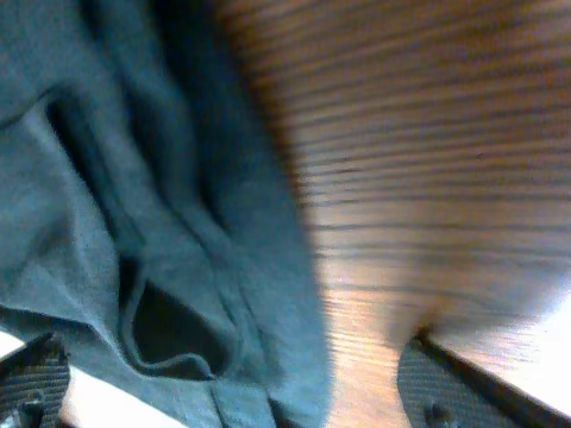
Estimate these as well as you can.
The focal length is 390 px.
What is the forward (approach-axis) distance from the jaw tips to the dark cloth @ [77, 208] (centimeters)? 2.6cm
can u tell if the dark cloth is left or right of gripper left
For the gripper to line up with the dark cloth, what vertical move in the gripper frame is needed (centimeters)? up by 2.7cm
